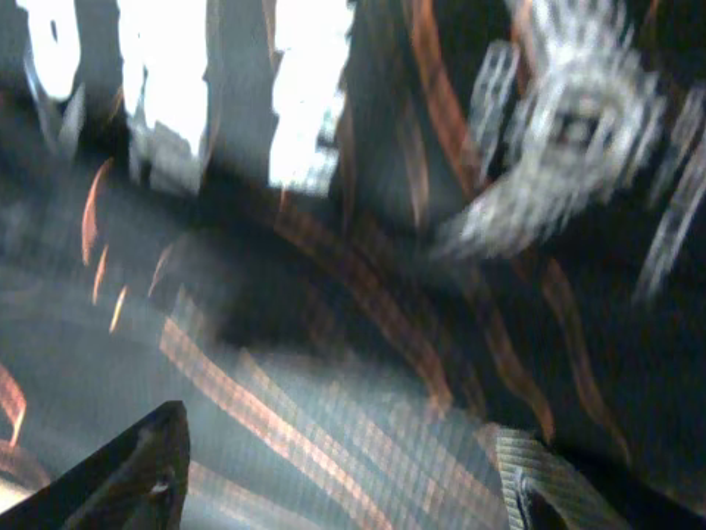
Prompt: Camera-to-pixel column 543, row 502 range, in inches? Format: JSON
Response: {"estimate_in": 3.1}

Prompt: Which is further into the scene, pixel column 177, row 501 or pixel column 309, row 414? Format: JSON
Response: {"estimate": "pixel column 309, row 414"}

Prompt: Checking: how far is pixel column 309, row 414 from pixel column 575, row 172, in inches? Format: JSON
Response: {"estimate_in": 3.0}

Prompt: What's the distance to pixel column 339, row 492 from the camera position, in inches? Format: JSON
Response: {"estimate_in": 4.8}

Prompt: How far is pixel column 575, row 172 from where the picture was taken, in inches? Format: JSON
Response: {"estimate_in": 3.0}

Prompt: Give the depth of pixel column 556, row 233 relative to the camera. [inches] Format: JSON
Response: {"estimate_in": 3.2}

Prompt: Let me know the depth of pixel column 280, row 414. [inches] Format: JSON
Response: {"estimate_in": 4.6}

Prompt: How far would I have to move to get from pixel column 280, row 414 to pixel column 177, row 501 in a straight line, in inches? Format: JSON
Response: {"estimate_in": 1.3}

